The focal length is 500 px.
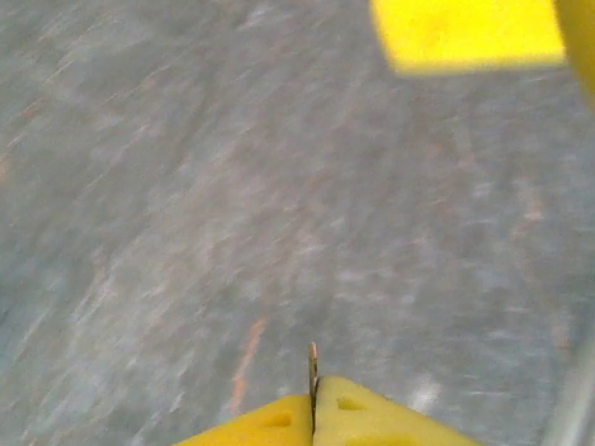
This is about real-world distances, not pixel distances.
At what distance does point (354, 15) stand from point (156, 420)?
1.066 feet

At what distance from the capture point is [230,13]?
14.25 inches

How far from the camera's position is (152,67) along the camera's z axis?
327 millimetres

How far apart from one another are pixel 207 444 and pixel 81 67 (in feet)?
0.98

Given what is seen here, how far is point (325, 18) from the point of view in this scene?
1.271ft

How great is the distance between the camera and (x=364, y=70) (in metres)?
0.38

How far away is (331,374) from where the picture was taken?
28.9 cm

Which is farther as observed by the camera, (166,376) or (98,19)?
(98,19)

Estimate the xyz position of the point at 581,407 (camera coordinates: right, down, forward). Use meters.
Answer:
(0.192, 0.125, 0.331)

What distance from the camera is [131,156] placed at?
11.87 inches

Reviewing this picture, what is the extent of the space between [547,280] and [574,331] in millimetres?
39

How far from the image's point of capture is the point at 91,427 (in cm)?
24.6

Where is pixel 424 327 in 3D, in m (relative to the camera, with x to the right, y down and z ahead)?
(0.081, 0.067, 0.317)

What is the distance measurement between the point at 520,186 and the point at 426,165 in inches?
3.24

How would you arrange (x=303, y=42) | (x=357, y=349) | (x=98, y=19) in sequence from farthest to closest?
(x=303, y=42)
(x=98, y=19)
(x=357, y=349)

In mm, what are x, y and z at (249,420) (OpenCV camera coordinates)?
(-8, 31, 78)

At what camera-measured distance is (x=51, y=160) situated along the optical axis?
28.7cm

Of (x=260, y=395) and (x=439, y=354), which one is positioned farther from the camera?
(x=439, y=354)

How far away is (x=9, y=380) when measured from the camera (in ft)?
0.80

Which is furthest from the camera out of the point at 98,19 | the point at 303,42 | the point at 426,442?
the point at 303,42

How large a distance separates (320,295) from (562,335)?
18.1 cm

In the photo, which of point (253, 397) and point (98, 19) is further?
point (98, 19)

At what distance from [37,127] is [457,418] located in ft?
1.00
